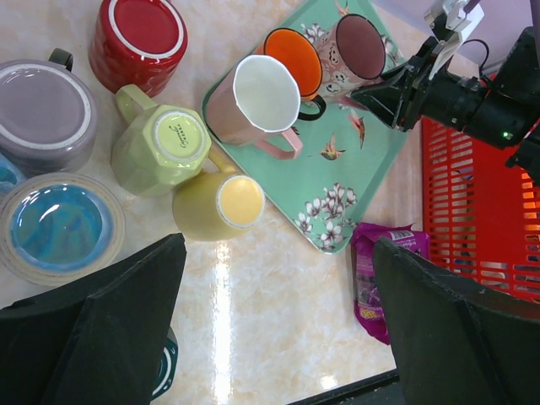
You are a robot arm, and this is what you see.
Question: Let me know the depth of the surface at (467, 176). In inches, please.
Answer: Around 23.4 inches.

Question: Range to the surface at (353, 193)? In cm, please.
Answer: Around 56.1 centimeters.

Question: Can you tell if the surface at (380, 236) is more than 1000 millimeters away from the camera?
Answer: No.

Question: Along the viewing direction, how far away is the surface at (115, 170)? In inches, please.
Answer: Around 13.9 inches.

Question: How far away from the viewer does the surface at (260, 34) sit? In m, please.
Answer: Around 0.495 meters.

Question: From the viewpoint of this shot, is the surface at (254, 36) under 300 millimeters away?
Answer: No.

